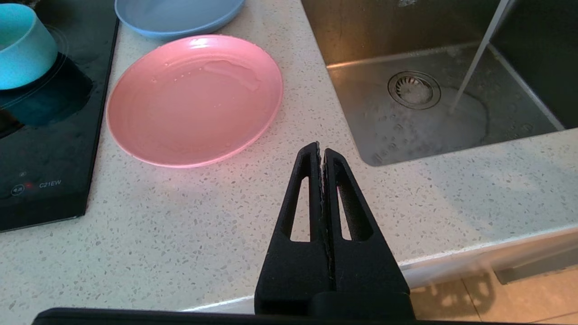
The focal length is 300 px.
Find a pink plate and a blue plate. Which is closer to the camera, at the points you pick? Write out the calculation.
Pink plate: pixel (193, 104), depth ~ 36.4 cm
Blue plate: pixel (165, 19), depth ~ 46.3 cm
Compare the depths: 36.4 < 46.3
Closer: pink plate
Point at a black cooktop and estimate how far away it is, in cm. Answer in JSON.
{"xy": [51, 109], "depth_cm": 36.4}
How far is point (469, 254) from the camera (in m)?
0.268
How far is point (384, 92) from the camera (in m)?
0.666
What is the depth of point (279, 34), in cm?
43.7
